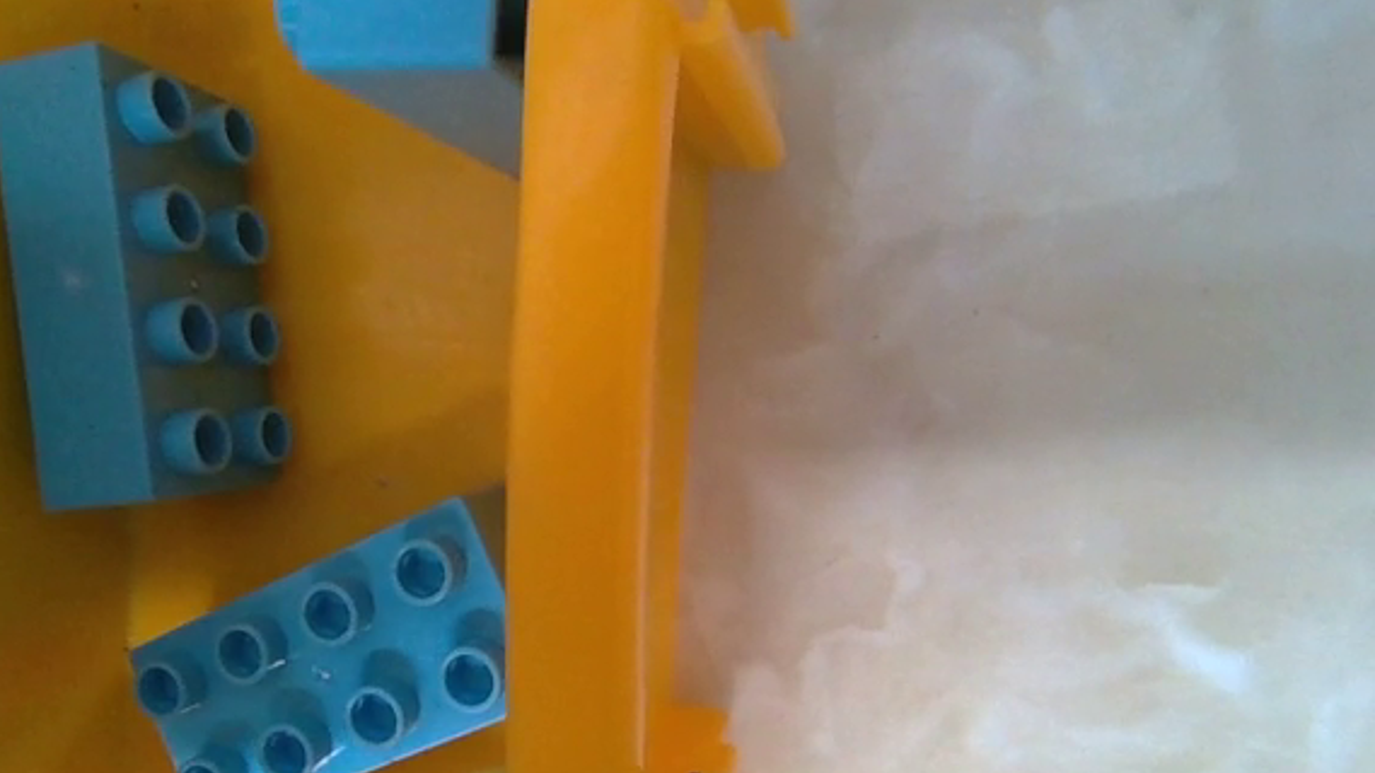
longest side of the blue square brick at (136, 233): 6.4cm
